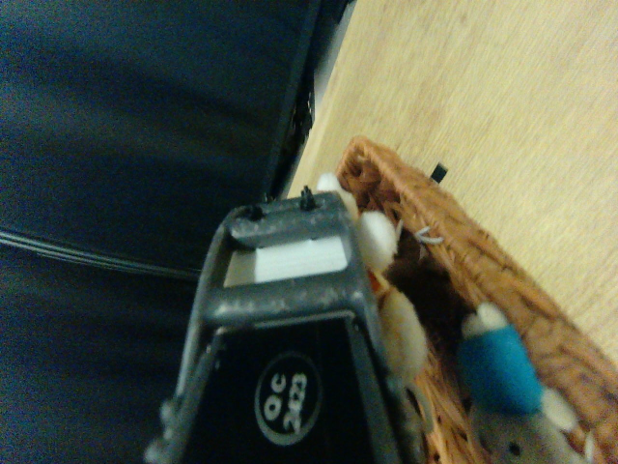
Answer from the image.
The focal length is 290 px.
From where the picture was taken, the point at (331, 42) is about 0.51 meters away.
